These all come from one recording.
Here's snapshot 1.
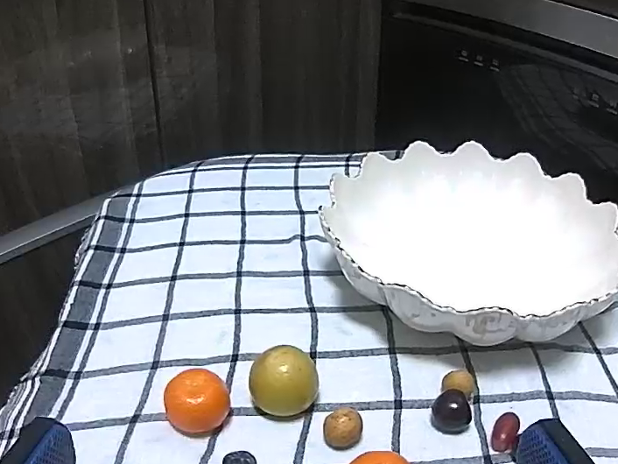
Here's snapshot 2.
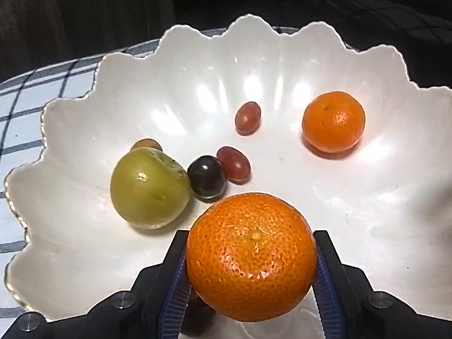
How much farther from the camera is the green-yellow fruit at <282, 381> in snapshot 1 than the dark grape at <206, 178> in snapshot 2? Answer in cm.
14.6 cm
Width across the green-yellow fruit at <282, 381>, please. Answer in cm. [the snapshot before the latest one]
roughly 4.8 cm
